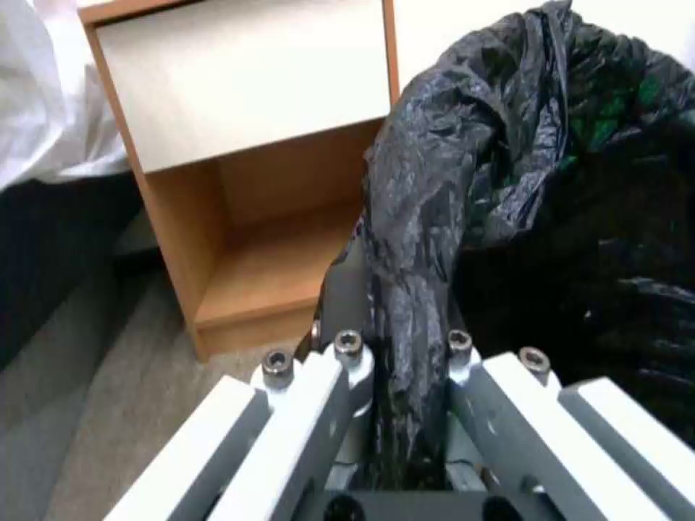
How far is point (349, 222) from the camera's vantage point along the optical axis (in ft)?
2.54

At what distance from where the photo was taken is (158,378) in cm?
63.1

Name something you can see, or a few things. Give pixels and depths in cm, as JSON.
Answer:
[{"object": "black bag", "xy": [409, 289], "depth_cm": 10.2}]

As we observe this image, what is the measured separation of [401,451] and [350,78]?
0.44m

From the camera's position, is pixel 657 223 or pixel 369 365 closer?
pixel 369 365

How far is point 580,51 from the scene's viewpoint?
153 millimetres

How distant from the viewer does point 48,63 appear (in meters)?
0.33

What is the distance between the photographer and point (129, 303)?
0.82 meters

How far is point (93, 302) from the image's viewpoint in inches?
27.97

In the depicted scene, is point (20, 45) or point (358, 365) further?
point (20, 45)

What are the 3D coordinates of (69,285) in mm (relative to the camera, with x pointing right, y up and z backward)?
(-383, -25, -487)

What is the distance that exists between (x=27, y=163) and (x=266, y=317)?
0.36 metres

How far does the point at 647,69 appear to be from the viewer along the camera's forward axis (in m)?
0.16

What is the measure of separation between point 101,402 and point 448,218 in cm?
70.2

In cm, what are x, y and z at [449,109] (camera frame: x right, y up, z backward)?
(3.8, 4.2, -12.9)

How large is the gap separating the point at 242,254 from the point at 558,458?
0.74 metres

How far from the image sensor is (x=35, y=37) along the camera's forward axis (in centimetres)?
31.1

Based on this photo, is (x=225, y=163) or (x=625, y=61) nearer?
(x=625, y=61)
